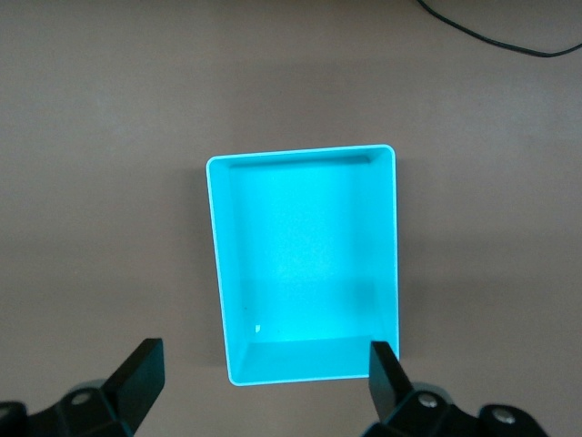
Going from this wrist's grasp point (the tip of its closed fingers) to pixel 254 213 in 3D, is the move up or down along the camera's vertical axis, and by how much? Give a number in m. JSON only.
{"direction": "up", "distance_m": 0.070}

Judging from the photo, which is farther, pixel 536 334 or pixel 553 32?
pixel 536 334

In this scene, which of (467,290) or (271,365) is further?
(467,290)

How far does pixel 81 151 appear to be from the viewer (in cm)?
54.6

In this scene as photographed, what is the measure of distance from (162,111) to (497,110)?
51.5 cm

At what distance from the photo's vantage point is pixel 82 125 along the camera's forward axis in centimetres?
54.0

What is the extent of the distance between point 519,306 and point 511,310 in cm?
1.5

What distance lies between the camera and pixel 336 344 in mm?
567

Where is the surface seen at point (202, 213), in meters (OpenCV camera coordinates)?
(-0.145, -0.010, 0.560)

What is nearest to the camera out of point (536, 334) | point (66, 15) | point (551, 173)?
point (66, 15)

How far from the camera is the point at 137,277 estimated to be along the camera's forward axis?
57.6 centimetres

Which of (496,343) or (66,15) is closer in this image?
(66,15)

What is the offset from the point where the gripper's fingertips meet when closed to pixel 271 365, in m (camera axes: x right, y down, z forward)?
(-0.021, 0.156, 0.357)

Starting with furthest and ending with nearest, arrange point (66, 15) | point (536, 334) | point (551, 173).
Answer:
point (536, 334) > point (551, 173) > point (66, 15)

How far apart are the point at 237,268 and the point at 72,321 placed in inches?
11.85

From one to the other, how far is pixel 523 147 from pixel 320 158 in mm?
318

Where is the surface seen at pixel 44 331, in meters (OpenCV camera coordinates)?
(-0.422, 0.189, 0.590)

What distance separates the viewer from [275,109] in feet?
1.759

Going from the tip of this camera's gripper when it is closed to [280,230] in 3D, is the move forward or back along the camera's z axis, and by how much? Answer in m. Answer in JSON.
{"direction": "forward", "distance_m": 0.396}

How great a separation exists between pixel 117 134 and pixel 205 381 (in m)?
0.432

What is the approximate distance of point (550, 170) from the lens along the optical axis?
549 mm

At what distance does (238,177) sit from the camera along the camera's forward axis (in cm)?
54.8

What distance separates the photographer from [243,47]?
0.523 metres

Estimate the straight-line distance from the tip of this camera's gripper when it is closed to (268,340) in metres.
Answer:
0.446

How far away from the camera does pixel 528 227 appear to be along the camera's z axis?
1.845 ft

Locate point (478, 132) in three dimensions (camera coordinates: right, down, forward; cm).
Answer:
(28.7, -13.5, 54.1)

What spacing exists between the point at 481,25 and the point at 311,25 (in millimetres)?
253
